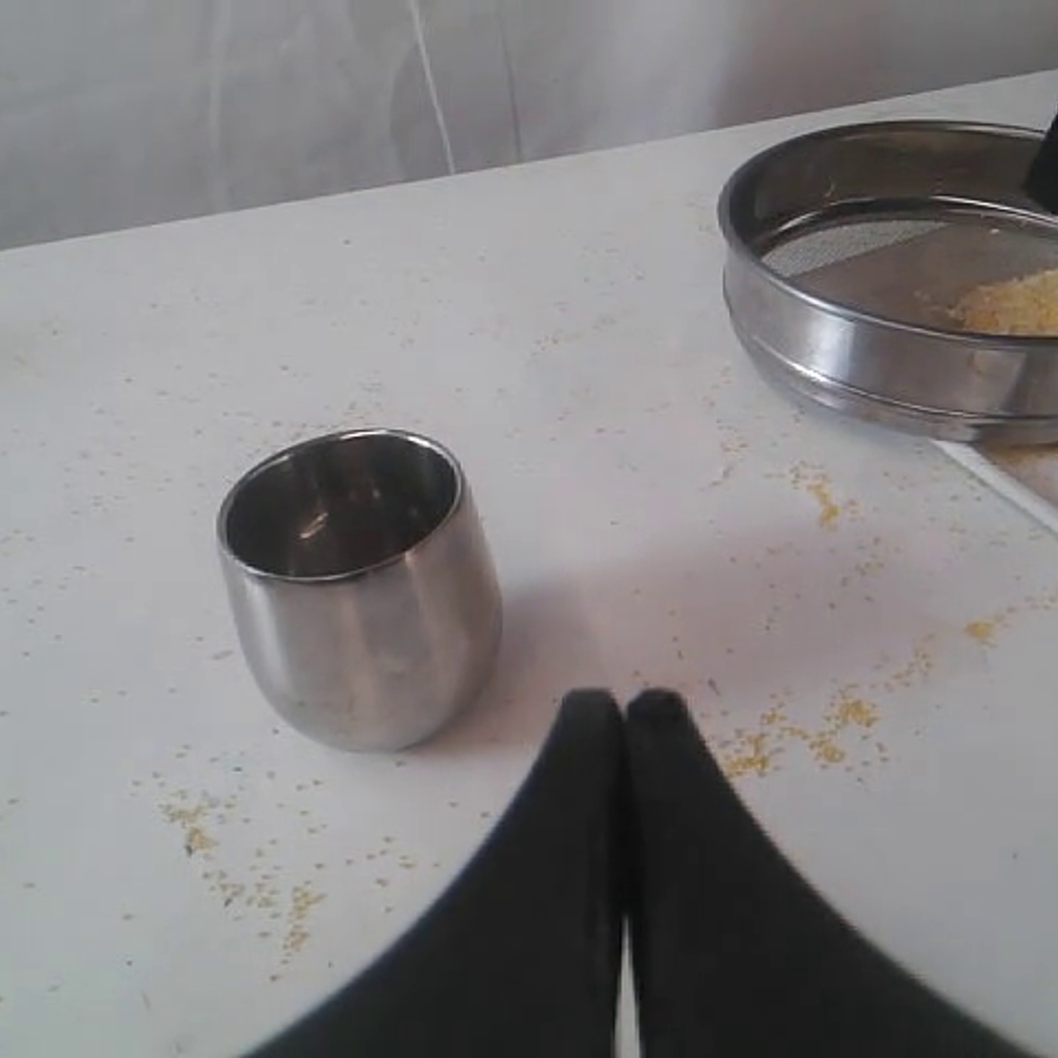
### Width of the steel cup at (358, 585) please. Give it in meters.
0.068

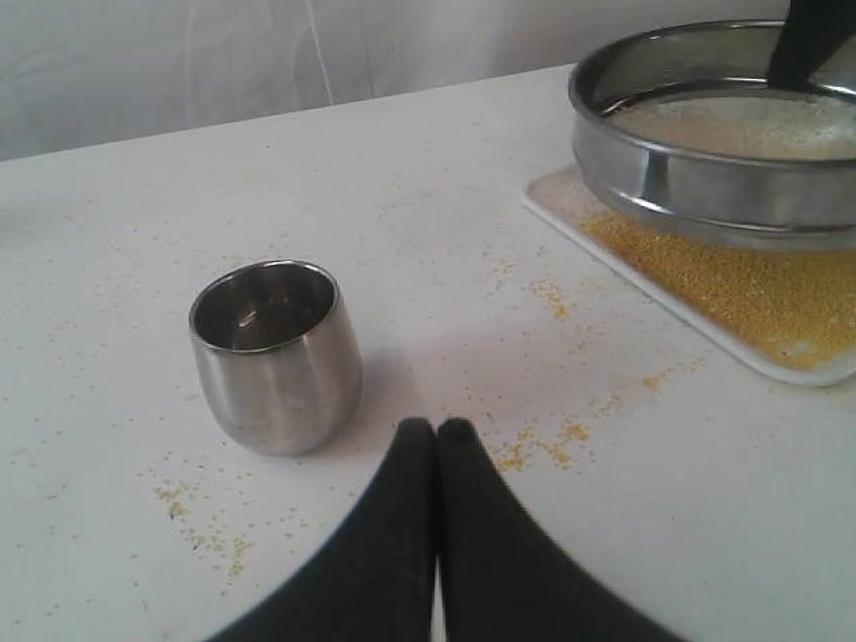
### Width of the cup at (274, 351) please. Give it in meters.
0.068

